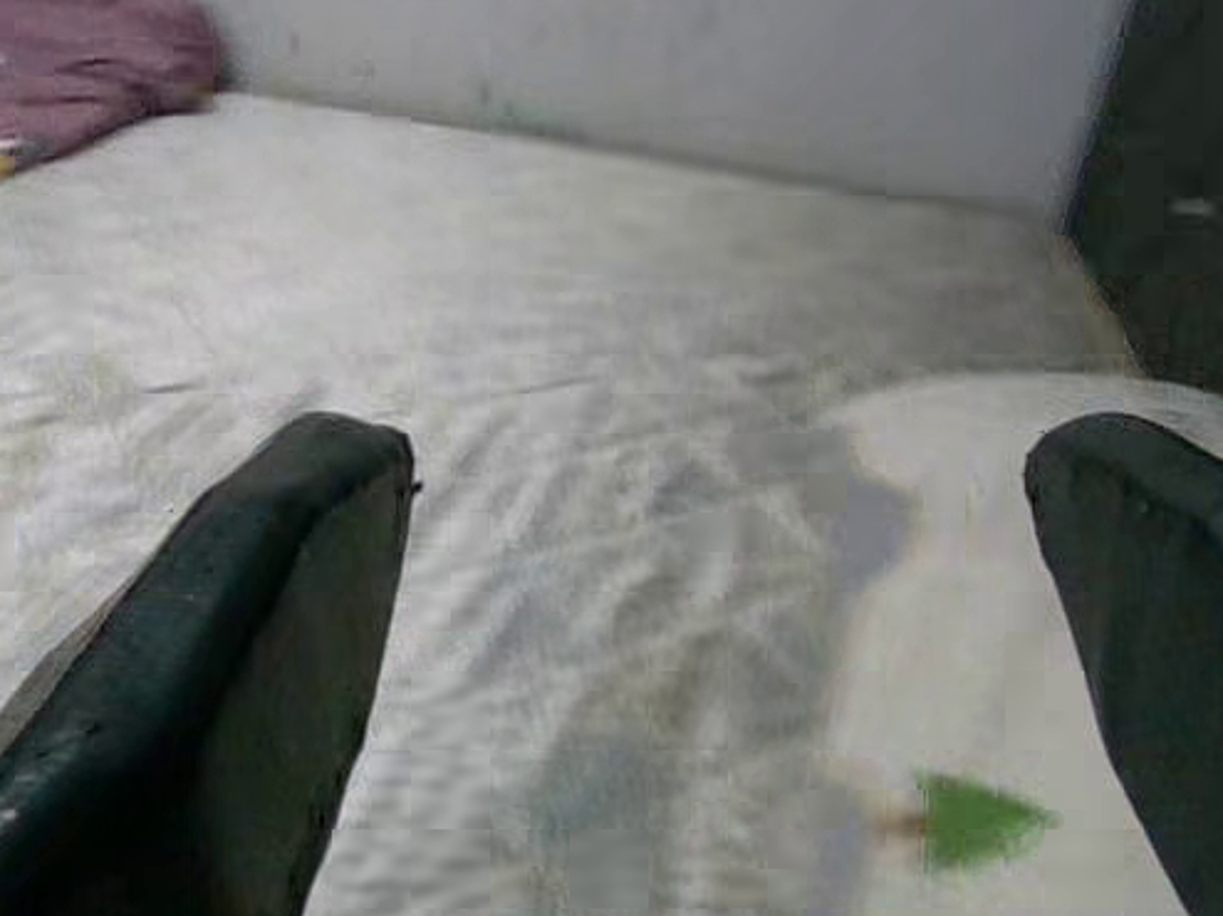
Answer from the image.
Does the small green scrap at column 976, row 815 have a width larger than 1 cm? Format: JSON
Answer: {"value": true}
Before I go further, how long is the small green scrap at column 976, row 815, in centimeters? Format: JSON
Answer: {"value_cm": 4.6}
